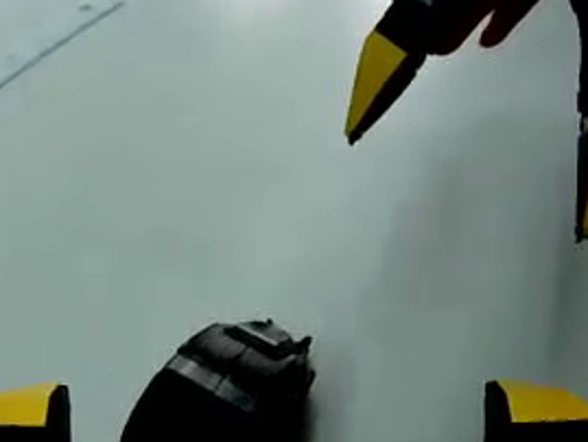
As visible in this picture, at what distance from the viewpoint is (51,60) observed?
401 millimetres

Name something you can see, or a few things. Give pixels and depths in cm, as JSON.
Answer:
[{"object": "tape measure", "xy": [217, 421], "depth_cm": 14.1}]

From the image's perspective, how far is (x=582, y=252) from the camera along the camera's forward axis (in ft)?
0.917

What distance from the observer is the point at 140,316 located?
9.60 inches

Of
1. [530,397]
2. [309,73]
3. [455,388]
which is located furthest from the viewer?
[309,73]

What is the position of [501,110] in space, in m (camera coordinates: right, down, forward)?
(0.186, -0.094, 0.377)

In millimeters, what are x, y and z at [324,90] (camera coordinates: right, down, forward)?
(26, -109, 379)

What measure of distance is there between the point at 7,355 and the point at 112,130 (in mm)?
190

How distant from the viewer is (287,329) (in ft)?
0.802

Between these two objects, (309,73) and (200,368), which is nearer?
(200,368)

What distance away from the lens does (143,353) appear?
0.230 m

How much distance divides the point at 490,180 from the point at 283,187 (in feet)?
0.501

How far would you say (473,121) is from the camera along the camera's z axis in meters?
0.363

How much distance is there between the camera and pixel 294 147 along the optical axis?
1.093ft

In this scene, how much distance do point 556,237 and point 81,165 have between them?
1.121ft

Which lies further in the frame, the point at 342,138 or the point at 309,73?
the point at 309,73

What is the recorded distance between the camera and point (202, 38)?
428 millimetres

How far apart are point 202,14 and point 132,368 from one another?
38.5 centimetres
